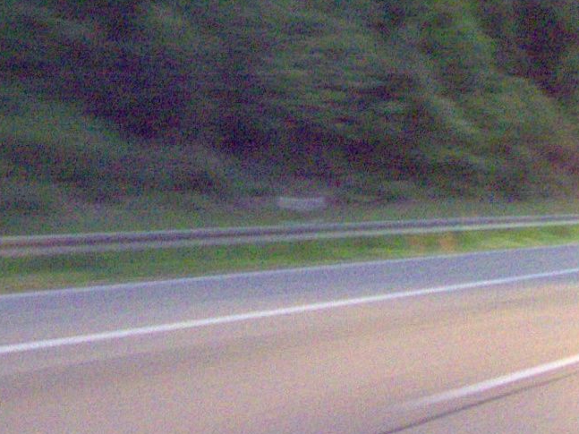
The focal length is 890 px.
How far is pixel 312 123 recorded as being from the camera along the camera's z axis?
37305mm

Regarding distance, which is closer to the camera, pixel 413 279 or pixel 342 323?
pixel 342 323

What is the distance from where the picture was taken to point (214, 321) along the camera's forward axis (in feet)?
33.1

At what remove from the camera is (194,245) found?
16.9 meters

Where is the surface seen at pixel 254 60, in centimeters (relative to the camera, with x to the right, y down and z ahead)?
(-153, -637, 3753)

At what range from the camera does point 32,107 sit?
94.3 feet

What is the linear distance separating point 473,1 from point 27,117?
32.7 meters

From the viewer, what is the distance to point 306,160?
38.4 m

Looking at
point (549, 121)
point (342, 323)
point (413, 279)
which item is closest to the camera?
point (342, 323)

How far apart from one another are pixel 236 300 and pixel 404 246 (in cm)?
1007

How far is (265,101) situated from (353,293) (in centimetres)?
2361

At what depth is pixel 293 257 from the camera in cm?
1840

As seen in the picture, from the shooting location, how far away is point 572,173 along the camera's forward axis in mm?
53490

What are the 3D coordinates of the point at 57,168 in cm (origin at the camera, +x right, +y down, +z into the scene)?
(-685, -138, 2558)

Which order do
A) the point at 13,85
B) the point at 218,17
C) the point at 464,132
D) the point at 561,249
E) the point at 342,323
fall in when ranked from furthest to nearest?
the point at 464,132 → the point at 218,17 → the point at 13,85 → the point at 561,249 → the point at 342,323

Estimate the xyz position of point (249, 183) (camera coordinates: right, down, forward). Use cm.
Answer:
(-159, -122, 3430)

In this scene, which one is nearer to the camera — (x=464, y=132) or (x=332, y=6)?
(x=464, y=132)

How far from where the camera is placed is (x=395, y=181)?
39030mm

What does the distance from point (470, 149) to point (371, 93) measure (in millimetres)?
5069

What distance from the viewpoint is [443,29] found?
169 feet

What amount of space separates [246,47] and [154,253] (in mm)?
18257

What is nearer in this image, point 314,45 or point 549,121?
point 314,45

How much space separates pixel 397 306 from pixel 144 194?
1764 cm
